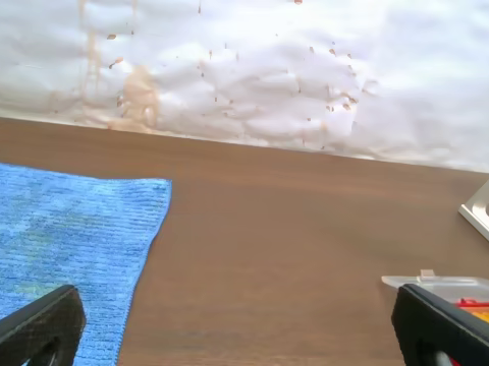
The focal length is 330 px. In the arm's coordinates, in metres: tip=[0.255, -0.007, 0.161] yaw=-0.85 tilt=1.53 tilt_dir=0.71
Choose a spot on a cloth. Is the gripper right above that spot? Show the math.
Cloth: pixel (3, 244)
Where the gripper would land: below the image
Gap right in the image ≈ -0.214 m
Gap up in the image ≈ 0.173 m
Image right, in the arm's axes = (cos(yaw), sin(yaw)) = (cos(-0.85), sin(-0.85)) = (0.660, -0.751)
Image up, in the arm's axes = (-sin(yaw), cos(yaw)) = (0.751, 0.660)
Move = gap right × image right + gap up × image up = -0.214 × (0.660, -0.751) + 0.173 × (0.751, 0.660) = (-0.011, 0.275) m
New position = tip + move = (0.255, -0.007) + (-0.011, 0.275) = (0.244, 0.268) m
Distance to move = √((-0.011)² + 0.275²) = 0.275 m
Lined up (within 0.02 m)? 0.275 ≥ 0.02, so no
